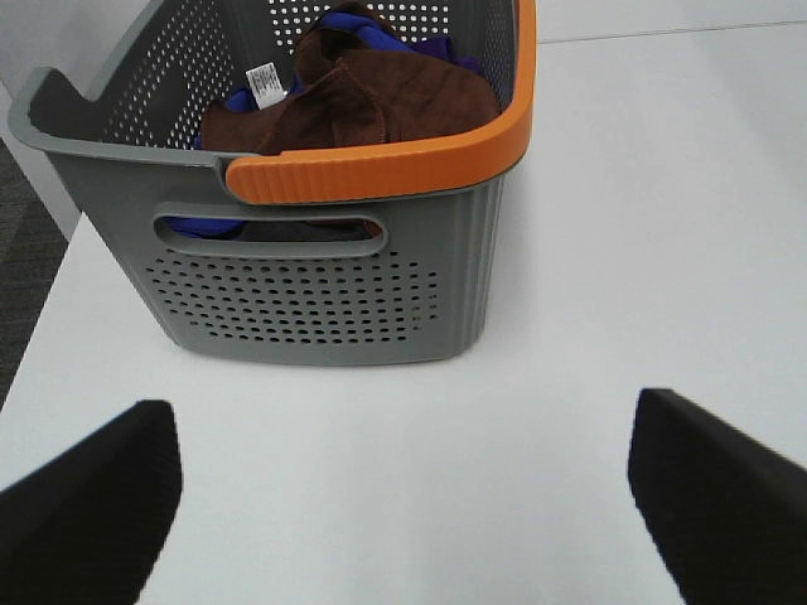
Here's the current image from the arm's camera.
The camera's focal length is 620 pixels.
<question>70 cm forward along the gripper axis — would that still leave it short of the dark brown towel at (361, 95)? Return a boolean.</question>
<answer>false</answer>
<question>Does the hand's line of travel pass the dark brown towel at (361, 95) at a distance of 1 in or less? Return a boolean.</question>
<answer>false</answer>
